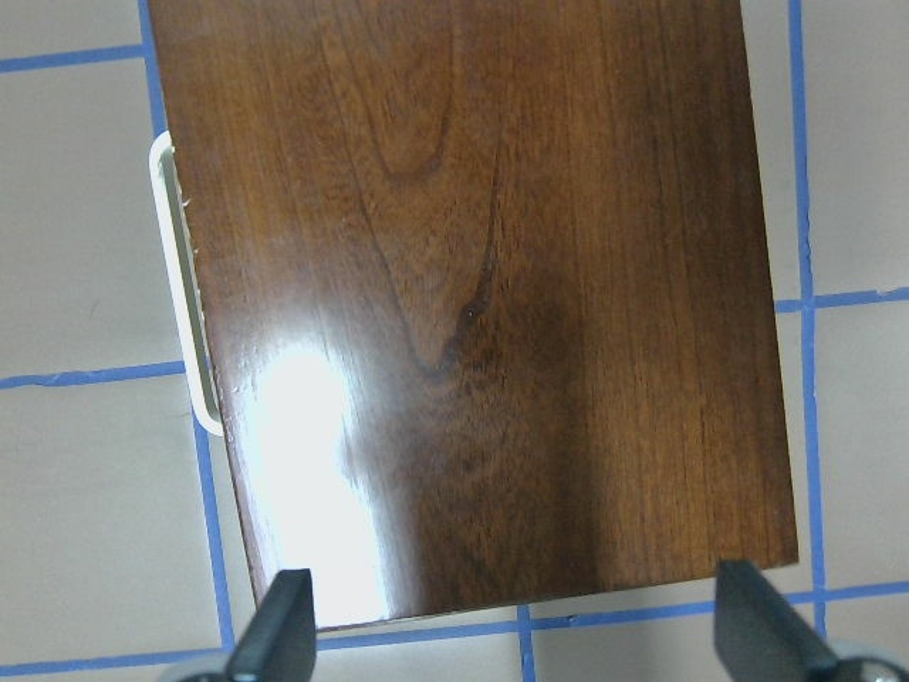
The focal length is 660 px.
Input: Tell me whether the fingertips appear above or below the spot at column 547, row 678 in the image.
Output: Above.
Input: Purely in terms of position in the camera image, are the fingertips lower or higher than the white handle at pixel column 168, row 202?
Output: Lower.
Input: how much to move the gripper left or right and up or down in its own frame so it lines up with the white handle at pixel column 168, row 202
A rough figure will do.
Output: 18 cm to the left; 11 cm up.
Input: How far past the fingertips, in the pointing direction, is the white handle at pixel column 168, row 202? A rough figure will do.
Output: About 23 cm.
